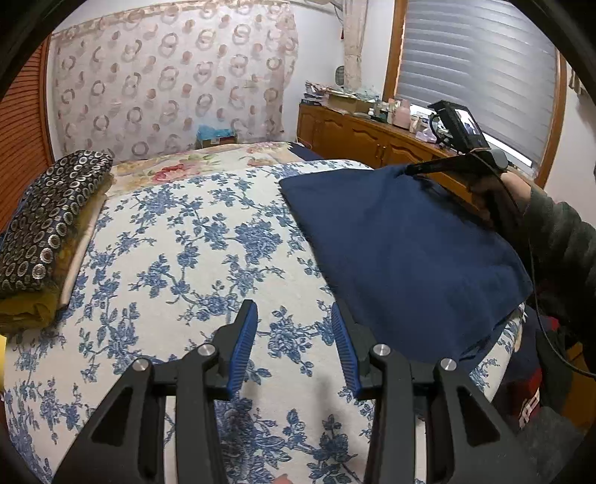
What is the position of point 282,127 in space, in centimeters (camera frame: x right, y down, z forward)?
(-13.1, -120.9, 208.4)

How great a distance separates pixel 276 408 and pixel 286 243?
171 mm

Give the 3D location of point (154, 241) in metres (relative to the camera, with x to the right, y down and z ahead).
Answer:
(-0.167, -0.007, 0.233)

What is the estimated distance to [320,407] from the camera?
127 millimetres

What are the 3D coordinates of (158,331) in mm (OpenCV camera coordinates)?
(-112, 68, 153)

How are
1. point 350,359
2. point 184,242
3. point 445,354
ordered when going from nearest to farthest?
1. point 350,359
2. point 445,354
3. point 184,242

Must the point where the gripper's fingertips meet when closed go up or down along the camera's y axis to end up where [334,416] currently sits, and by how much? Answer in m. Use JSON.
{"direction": "down", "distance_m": 0.079}

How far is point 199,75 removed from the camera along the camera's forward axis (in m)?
1.396

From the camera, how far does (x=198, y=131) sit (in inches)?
67.64

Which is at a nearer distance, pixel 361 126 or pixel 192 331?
pixel 192 331

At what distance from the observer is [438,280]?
0.688 feet

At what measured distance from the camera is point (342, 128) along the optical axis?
1658 mm

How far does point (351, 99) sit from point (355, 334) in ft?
6.205

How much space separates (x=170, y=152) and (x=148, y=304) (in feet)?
6.649

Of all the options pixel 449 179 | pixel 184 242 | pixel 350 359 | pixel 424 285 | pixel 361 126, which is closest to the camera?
pixel 350 359

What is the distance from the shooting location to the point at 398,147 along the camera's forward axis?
50.45 inches

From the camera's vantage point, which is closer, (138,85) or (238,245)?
(238,245)

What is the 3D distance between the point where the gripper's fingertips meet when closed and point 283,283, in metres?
0.080

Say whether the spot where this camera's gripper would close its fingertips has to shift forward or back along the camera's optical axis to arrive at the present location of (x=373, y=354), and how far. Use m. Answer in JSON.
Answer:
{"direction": "back", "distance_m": 0.058}

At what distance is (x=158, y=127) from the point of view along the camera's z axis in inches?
59.12

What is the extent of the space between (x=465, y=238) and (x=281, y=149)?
1.301 m

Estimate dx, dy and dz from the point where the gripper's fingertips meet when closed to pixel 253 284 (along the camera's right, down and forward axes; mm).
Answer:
(-39, -1, 75)

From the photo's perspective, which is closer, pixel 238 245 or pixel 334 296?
pixel 334 296

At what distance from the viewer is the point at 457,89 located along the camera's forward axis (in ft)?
3.478

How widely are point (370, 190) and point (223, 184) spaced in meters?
0.241

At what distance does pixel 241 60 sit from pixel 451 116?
2.027m

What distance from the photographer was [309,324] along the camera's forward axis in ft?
0.590
